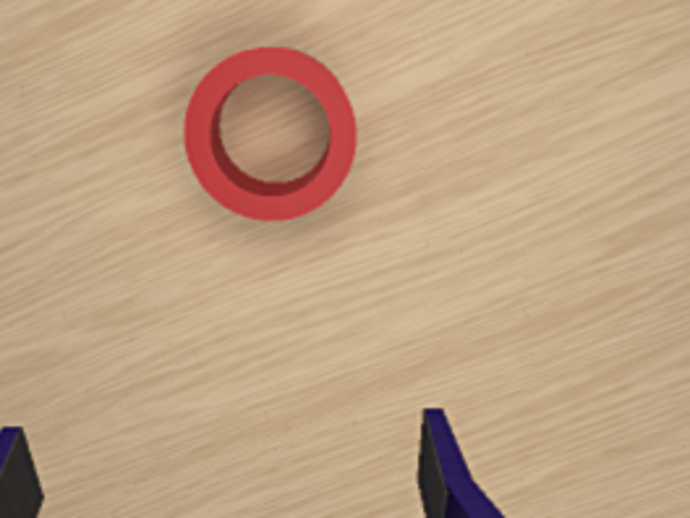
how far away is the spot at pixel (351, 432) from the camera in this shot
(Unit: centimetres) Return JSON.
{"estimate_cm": 55.2}
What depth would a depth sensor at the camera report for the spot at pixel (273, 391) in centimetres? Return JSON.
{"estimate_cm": 53.9}
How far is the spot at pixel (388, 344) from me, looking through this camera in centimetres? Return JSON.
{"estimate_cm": 53.1}
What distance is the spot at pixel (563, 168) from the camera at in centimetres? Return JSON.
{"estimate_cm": 49.6}
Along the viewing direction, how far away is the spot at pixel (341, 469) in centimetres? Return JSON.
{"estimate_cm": 56.2}
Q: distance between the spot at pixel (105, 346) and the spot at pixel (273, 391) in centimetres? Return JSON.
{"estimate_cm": 13.2}
